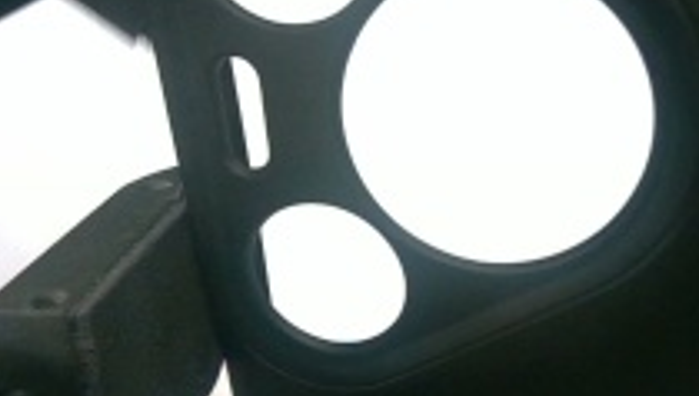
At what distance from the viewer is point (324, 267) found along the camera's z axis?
0.262m

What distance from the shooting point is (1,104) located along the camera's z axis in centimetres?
37.9

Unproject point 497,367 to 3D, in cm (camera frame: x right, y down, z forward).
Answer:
(1.7, 1.9, 7.9)

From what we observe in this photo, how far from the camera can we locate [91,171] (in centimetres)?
32.9

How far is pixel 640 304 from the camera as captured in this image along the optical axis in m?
0.073

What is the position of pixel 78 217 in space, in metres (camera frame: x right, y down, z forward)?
(-0.108, 0.008, 0.313)

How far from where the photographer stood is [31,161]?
34.4cm

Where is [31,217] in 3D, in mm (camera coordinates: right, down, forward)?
(-128, 9, 321)

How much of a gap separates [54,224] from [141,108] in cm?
6.6

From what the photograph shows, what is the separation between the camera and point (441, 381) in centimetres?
8.1

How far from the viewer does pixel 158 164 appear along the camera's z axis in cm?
32.0

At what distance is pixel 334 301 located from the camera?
25.1 centimetres

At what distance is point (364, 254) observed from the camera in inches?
10.22
